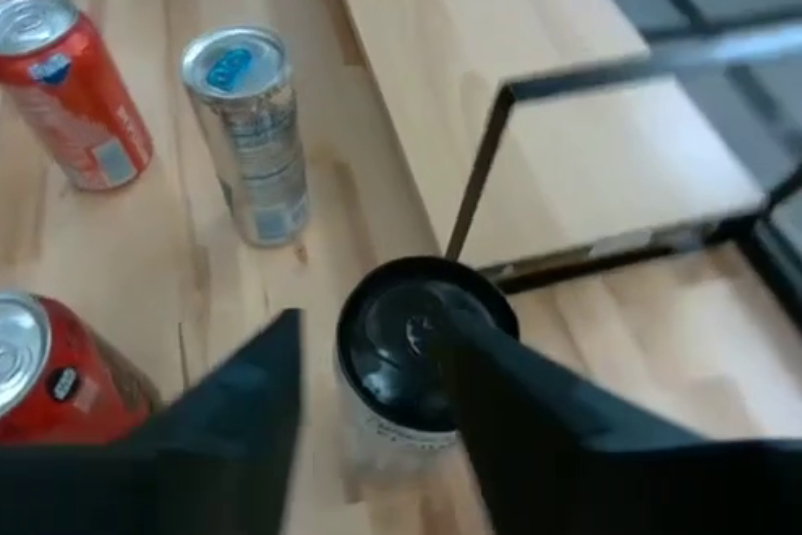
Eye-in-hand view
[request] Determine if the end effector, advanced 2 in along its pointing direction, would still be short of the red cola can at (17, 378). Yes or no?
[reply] yes
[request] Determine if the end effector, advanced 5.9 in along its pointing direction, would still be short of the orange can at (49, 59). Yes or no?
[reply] yes
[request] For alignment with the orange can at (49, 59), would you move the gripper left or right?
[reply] left
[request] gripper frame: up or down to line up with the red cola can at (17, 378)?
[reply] down
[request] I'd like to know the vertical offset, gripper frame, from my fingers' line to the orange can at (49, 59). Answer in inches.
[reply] up 2.0
